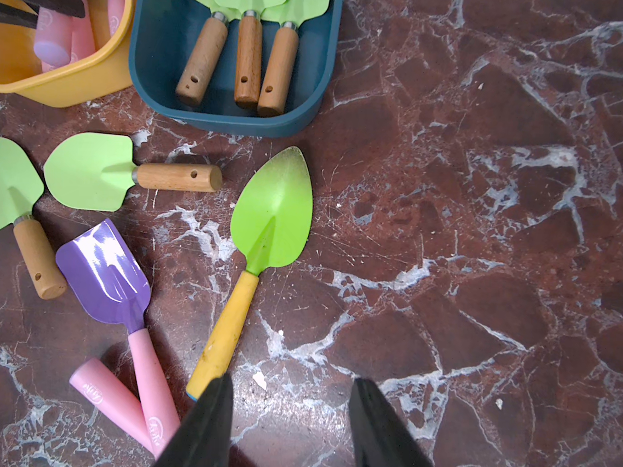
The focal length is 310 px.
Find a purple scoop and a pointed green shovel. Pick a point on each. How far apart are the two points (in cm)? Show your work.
Purple scoop: pixel (101, 270), depth ≈ 29.2 cm
Pointed green shovel: pixel (273, 207), depth ≈ 28.8 cm
Gap in the image plane ≈ 17.0 cm
Depth gap = 29.2 - 28.8 = 0.4 cm
Straight-line distance = √(gap in the image plane² + depth gap²) = √(17.0² + 0.4²) = 17.0 cm
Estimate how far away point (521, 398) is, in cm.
25.3
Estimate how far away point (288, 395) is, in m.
0.28
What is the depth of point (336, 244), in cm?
28.3
